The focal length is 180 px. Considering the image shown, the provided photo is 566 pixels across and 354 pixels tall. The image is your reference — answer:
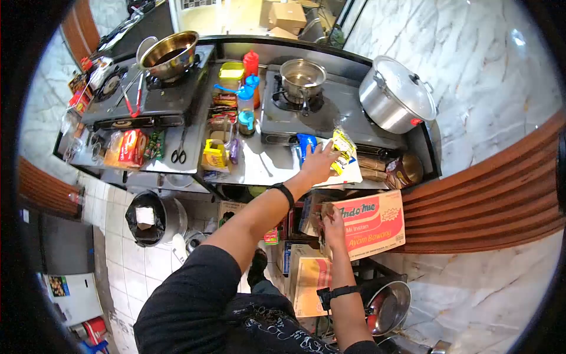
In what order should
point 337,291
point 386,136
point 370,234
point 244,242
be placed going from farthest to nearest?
1. point 386,136
2. point 370,234
3. point 337,291
4. point 244,242

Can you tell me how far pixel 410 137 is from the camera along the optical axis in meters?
0.745

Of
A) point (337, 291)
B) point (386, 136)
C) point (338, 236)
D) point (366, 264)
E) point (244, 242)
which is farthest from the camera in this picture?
point (366, 264)

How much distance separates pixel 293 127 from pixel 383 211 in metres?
0.490

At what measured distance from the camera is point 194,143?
566 millimetres

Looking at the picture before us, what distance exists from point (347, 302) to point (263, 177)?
529 millimetres

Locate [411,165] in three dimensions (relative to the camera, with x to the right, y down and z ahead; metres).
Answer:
(0.572, -0.030, 0.753)

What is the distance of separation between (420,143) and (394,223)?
0.404 m

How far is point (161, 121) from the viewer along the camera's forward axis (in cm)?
49.7

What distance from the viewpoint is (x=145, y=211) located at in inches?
27.17

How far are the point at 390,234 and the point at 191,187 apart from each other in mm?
947

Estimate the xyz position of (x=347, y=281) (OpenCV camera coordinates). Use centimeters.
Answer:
(14.5, 29.8, 41.4)

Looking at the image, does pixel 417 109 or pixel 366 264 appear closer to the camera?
pixel 417 109

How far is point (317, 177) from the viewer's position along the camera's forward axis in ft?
1.677

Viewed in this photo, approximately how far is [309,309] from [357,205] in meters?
0.565

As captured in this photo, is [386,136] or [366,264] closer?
[386,136]

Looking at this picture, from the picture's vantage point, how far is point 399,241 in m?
0.624

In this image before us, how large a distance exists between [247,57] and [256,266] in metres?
1.243

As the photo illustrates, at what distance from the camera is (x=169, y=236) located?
953 mm

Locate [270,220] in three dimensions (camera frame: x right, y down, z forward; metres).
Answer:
(-0.049, 0.098, 0.359)

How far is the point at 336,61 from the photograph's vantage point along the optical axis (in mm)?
853

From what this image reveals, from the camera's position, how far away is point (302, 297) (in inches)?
27.64
